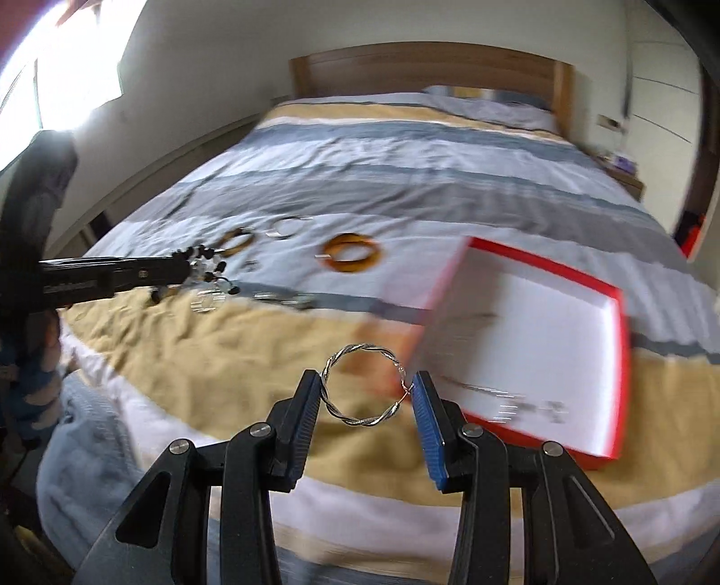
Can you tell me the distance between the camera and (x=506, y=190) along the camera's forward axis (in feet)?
1.54

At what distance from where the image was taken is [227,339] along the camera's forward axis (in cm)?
27.9

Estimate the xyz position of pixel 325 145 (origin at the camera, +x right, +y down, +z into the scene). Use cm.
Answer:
(-13.4, -53.5, 80.2)

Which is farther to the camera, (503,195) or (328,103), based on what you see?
(328,103)

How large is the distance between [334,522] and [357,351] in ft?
0.50

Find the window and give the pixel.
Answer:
[77, 90]

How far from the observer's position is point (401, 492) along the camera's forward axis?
170 mm

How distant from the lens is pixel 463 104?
1.12 meters

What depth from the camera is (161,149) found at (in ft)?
3.63

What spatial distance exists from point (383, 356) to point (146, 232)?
0.68 meters

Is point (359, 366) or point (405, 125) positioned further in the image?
point (405, 125)

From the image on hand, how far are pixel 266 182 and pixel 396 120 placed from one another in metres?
0.79

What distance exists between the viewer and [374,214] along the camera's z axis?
1.416ft

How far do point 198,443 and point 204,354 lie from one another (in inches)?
3.91

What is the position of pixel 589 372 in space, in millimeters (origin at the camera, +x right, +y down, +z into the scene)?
(226, 66, 208)

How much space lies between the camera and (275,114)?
1255 mm

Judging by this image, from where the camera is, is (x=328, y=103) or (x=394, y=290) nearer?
(x=394, y=290)

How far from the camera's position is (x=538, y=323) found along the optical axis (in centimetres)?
25.7
